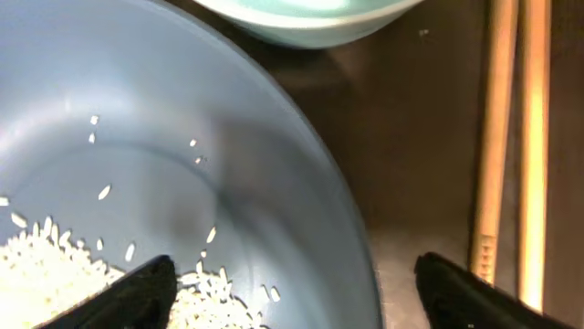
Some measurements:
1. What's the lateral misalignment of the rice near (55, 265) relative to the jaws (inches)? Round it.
Left: 4 inches
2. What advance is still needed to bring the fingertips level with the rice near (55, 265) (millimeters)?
21 millimeters
